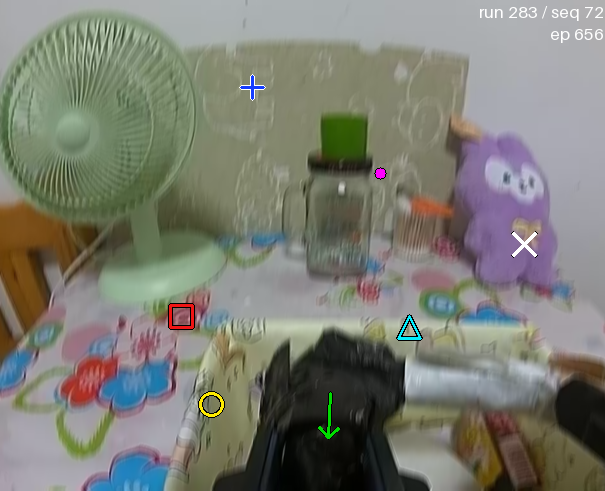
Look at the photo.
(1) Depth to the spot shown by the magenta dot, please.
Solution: 55.0 centimetres
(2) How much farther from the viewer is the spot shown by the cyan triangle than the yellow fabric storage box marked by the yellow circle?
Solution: 3.8 centimetres
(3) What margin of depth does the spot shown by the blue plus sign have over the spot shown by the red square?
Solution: 10.6 centimetres
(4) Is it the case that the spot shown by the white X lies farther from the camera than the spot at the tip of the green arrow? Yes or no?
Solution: yes
